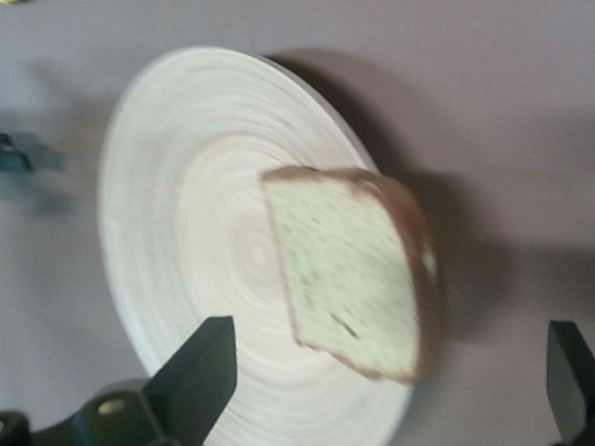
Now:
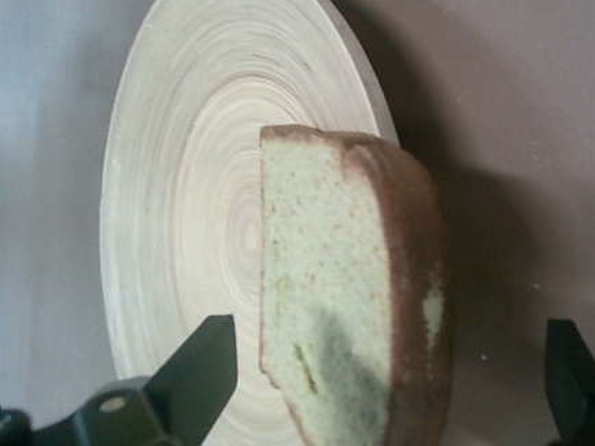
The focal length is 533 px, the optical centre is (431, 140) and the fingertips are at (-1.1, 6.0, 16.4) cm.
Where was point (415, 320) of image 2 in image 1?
[419, 273]
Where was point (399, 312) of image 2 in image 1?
[409, 271]
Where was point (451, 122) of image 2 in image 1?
[398, 144]
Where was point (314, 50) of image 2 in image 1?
[293, 112]
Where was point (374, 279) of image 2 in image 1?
[394, 255]
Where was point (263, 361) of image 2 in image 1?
[300, 337]
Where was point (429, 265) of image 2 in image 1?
[423, 240]
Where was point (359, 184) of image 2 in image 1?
[371, 204]
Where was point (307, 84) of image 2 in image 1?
[290, 136]
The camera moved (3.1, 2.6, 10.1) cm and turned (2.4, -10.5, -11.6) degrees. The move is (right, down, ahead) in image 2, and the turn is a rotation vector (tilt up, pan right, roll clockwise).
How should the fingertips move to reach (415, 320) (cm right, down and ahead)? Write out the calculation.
Same point in image 1: (419, 273)
Lens distortion: small
Corrected for the turn = (419, 273) rotated by (-2.4, 10.5, 11.6) degrees = (488, 303)
Shift in x = 488 - 415 = 73 px
Pixels from centre = 488 - 431 = 57 px
Depth = (focal length * move right - pixels from centre * move ahead) / shift = (533 * 3.1 - 57 * 10.1) / 73 = (1652.3 - 575.7) / 73 = 1076.6 / 73 = 14.7 cm
Right of the camera = (x - centre x) * depth / focal length = (415 - 431) * 14.7 / 533 = -0.4 cm
Down from the camera = (y - centre y) * depth / focal length = (320 - 140) * 14.7 / 533 = 5.0 cm
Offset = (right, down, depth) - fingertips = (-0.4, 5.0, 14.7) - (-1.1, 6.0, 16.4) = (0.7, -1.0, -1.7) cm
Between the fingers? maybe
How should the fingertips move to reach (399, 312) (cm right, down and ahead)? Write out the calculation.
Same point in image 1: (409, 271)
Lens distortion: small
Corrected for the turn = (409, 271) rotated by (-2.4, 10.5, 11.6) degrees = (478, 298)
Shift in x = 478 - 399 = 79 px
Pixels from centre = 478 - 431 = 47 px
Depth = (focal length * move right - pixels from centre * move ahead) / shift = (533 * 3.1 - 47 * 10.1) / 79 = (1652.3 - 474.7) / 79 = 1177.6 / 79 = 14.9 cm
Right of the camera = (x - centre x) * depth / focal length = (399 - 431) * 14.9 / 533 = -0.9 cm
Down from the camera = (y - centre y) * depth / focal length = (312 - 140) * 14.9 / 533 = 4.8 cm
Offset = (right, down, depth) - fingertips = (-0.9, 4.8, 14.9) - (-1.1, 6.0, 16.4) = (0.2, -1.2, -1.5) cm
Between the fingers? maybe
